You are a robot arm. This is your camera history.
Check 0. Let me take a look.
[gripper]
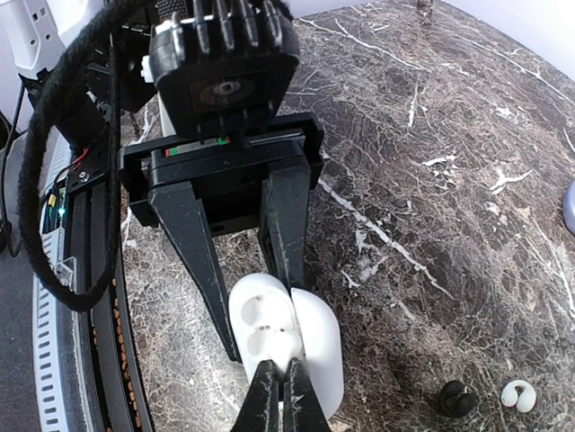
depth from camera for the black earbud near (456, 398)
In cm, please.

Around 15.4 centimeters

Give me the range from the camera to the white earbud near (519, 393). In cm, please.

Around 14.7 centimeters

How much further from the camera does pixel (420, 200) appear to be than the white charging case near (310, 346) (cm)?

Around 14.9 centimeters

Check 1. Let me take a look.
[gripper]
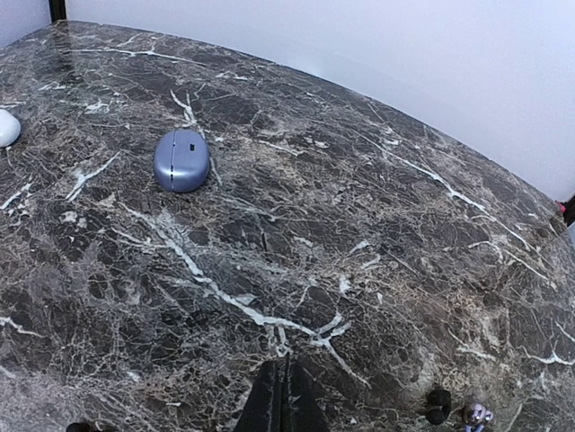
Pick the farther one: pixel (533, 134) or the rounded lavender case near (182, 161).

Pixel (533, 134)

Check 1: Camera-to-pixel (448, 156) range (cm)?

Around 38.3 centimeters

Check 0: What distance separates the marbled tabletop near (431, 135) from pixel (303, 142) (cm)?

Around 21.1 centimeters

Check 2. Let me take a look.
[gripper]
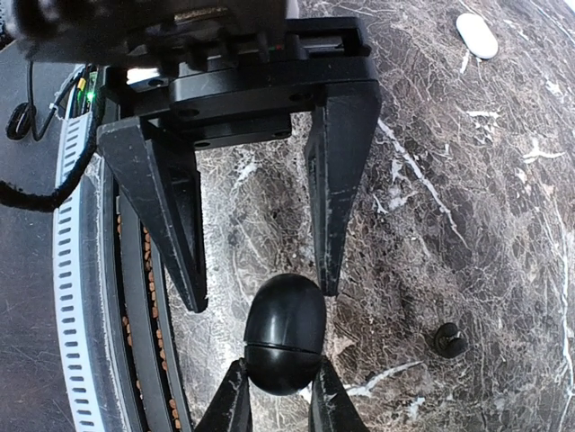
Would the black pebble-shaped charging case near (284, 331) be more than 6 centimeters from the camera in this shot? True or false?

True

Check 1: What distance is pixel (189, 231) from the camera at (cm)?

Around 22.6 centimeters

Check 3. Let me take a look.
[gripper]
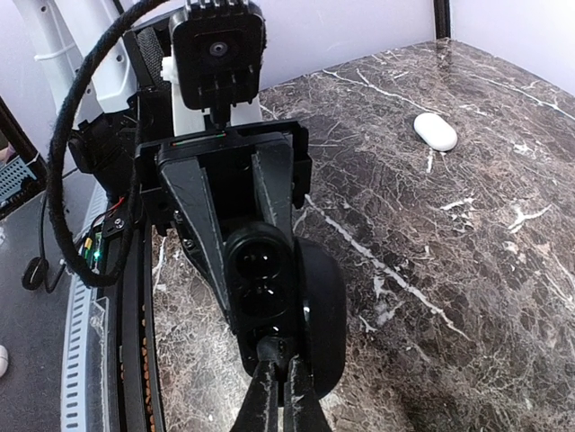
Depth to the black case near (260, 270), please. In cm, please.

Around 10.3 centimeters

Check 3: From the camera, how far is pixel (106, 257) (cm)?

Around 35.0 centimeters

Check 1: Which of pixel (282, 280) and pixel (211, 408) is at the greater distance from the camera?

Pixel (282, 280)

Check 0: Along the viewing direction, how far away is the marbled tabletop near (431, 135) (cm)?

Around 28.9 centimeters

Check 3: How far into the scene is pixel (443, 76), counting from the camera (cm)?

Around 44.8 centimeters

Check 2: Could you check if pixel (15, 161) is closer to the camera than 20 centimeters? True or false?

False

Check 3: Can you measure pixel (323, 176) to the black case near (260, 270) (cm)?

Around 25.8 centimeters

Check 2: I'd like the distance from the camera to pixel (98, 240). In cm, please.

Around 24.5 centimeters

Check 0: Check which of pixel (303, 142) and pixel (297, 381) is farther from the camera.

Pixel (303, 142)

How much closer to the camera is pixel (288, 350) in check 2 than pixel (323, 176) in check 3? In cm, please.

26.9 centimeters

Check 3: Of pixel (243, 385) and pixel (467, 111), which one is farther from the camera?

Pixel (467, 111)

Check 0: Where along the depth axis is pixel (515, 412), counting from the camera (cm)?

Around 14.2 centimeters

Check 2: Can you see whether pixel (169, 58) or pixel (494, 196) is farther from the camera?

Pixel (494, 196)

